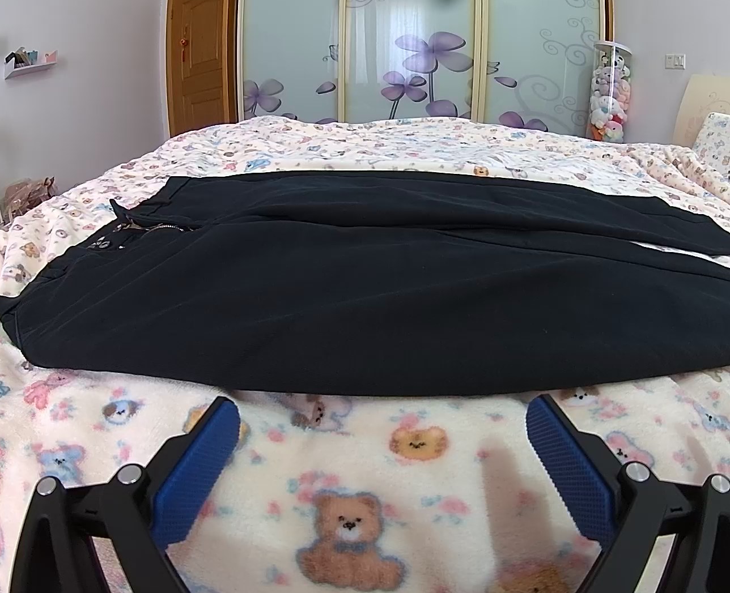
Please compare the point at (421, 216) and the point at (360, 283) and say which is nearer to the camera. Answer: The point at (360, 283)
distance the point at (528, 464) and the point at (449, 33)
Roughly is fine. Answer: 234 cm
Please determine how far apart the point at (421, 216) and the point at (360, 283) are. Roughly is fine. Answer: 12 cm
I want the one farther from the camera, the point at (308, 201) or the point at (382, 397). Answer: The point at (308, 201)
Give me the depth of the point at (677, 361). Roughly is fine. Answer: 15 cm
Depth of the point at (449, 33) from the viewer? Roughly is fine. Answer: 166 cm
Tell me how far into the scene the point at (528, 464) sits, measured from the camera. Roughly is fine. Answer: 11 cm
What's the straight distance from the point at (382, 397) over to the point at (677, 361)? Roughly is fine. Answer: 19 cm
